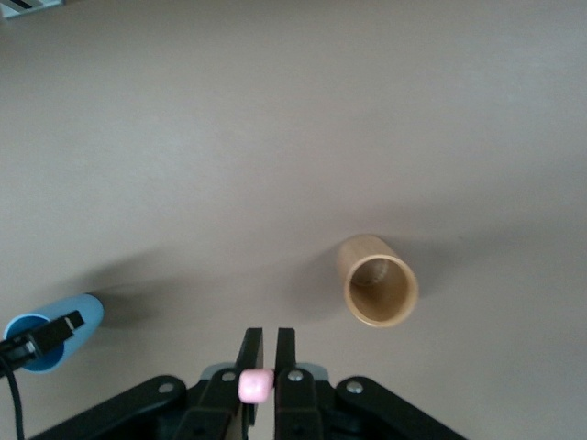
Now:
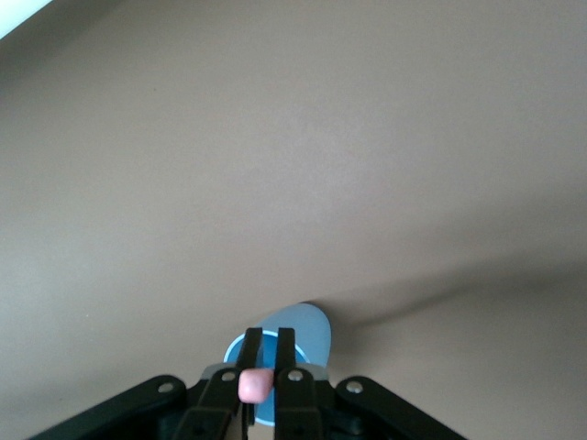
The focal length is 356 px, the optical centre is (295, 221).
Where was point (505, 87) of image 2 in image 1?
[209, 172]
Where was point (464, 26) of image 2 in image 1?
[187, 131]
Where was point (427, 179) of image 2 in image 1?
[165, 220]
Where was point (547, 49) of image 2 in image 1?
[229, 155]
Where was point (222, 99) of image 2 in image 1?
[25, 146]
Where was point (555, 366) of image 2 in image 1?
[232, 333]
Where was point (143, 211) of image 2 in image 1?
out of view
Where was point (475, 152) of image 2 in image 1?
[192, 208]
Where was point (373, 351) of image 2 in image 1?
[132, 327]
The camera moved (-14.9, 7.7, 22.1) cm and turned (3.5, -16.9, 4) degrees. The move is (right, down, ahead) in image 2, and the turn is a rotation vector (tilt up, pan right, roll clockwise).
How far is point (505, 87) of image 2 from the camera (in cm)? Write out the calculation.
In image 1: (209, 172)
Lens distortion: small
Without the rotation = (209, 172) rotated by (-3.5, 16.9, -4) degrees = (313, 197)
Disparity in x = 313 − 505 = -192 px
Pixels from centre = 313 − 295 = 18 px
Depth = (focal length × move right − pixels from centre × move ahead) / disparity = (356 × (-14.9) − 18 × 22.1) / (-192) = (-5304.4 − 397.8) / (-192) = -5702.2 / (-192) = 29.7 cm
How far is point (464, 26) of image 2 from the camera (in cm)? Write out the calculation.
In image 1: (187, 131)
Lens distortion: small
Without the rotation = (187, 131) rotated by (-3.5, 16.9, -4) degrees = (291, 161)
Disparity in x = 291 − 464 = -173 px
Pixels from centre = 291 − 295 = -4 px
Depth = (focal length × move right − pixels from centre × move ahead) / disparity = (356 × (-14.9) − (-4) × 22.1) / (-173) = (-5304.4 − (-88.4)) / (-173) = -5216 / (-173) = 30.2 cm
